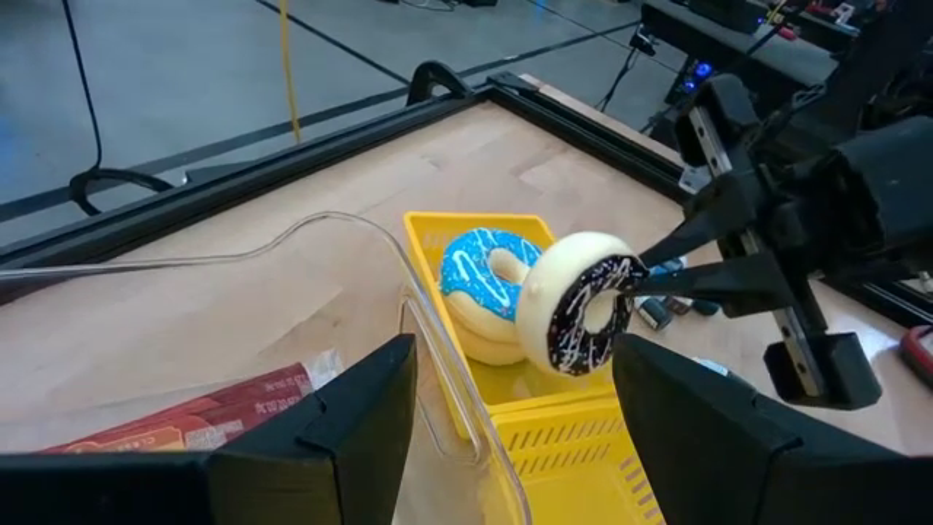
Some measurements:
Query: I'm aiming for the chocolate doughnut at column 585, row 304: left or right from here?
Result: Right
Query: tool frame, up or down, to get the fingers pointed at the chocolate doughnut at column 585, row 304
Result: Down
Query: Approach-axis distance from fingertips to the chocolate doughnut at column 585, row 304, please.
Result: 11.0 centimeters
